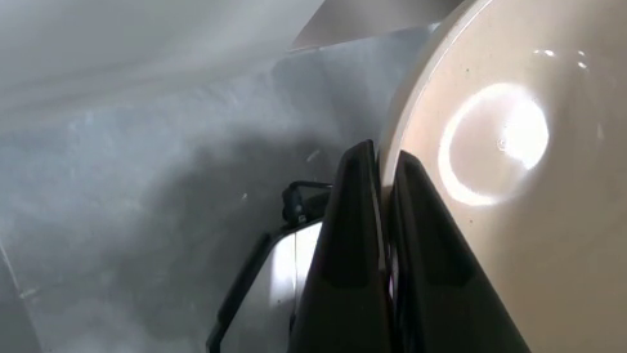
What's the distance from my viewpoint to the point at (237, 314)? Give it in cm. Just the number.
51.6
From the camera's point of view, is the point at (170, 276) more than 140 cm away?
No.
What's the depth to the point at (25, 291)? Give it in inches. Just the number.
24.8
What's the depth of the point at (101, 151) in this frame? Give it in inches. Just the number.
25.6
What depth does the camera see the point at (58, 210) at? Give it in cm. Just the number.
63.8
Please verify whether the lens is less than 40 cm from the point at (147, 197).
No.
